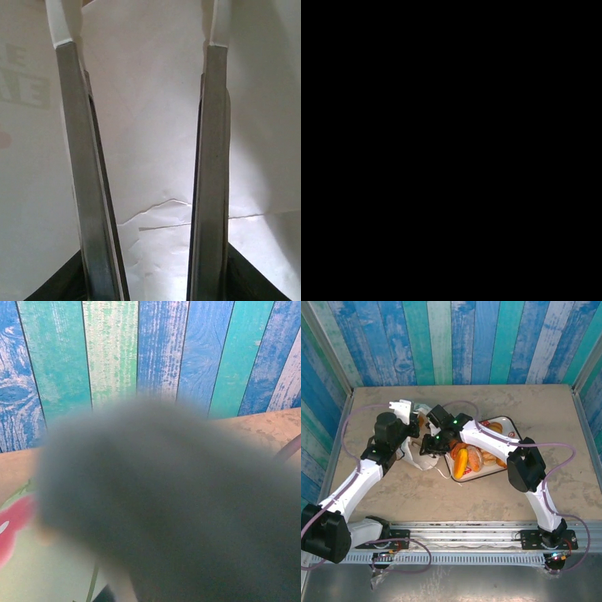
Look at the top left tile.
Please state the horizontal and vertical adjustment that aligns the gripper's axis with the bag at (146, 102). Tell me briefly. It needs 0.8cm to the left and 1.9cm up.
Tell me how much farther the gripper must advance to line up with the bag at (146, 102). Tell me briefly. 13.2cm from the fingertips.
